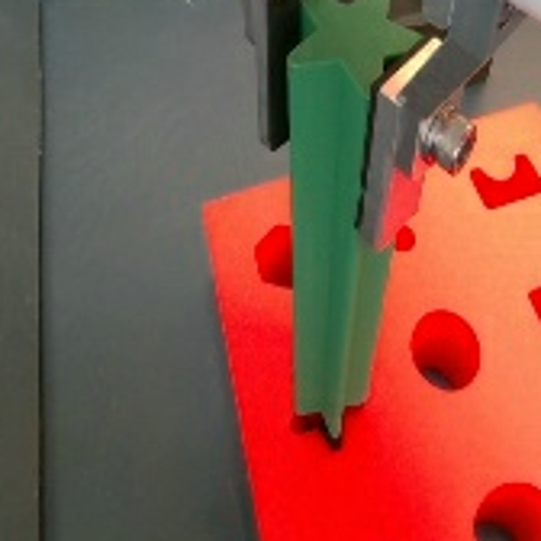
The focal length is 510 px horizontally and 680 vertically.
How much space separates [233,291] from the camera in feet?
0.909

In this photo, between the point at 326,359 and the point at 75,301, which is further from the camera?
the point at 75,301

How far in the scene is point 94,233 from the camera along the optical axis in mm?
367

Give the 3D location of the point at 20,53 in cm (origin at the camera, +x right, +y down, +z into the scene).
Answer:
(-21.1, -13.8, 43.8)

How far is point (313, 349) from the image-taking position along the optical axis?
192mm

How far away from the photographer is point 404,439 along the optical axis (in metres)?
0.233

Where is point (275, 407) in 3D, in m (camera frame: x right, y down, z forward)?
(0.003, 0.050, 0.245)

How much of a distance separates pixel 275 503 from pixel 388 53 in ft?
0.524

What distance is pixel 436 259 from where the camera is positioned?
0.904 feet

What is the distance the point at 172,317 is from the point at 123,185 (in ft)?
0.330

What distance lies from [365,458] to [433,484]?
0.102 feet

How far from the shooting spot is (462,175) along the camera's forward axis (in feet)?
0.986

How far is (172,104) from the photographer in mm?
423

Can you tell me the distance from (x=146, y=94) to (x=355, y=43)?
1.108 ft

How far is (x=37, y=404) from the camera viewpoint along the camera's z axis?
0.301m

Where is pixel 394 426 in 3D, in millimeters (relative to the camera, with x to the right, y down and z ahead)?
(59, 56, 236)

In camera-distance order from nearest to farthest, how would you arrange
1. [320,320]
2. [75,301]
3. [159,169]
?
[320,320] < [75,301] < [159,169]

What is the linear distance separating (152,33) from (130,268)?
0.657ft

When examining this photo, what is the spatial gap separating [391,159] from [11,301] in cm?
28.3

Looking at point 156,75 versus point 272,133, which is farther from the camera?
point 156,75

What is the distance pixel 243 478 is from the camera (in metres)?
0.282

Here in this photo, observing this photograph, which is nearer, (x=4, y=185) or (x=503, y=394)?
(x=503, y=394)

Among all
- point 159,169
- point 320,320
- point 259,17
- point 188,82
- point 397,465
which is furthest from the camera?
point 188,82
